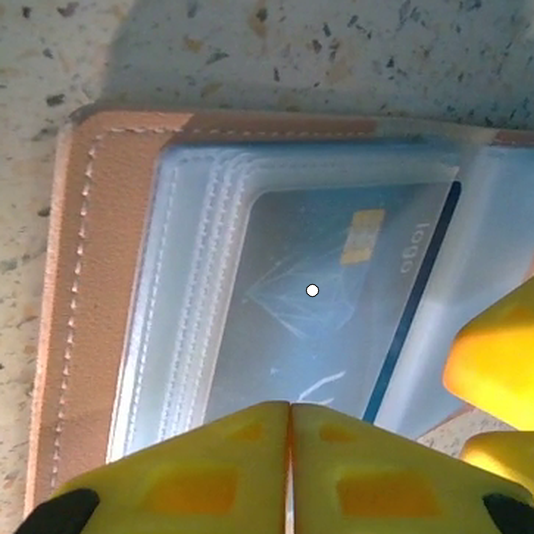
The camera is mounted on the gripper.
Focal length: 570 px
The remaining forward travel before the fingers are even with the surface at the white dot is 2.1 cm.
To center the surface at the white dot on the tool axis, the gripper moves 0.4 cm to the right and 1.4 cm up.
